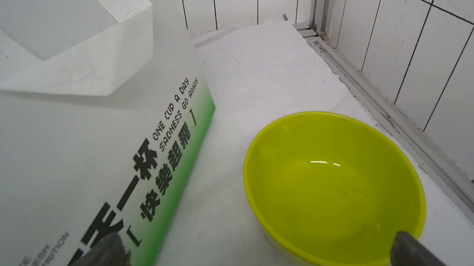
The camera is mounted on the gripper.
how far do I still have to push forward to be even with the yellow-green bowl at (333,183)
Answer:
About 103 millimeters along the axis.
From the wrist camera view, is the yellow-green bowl on the gripper's left side?
Answer:
nope
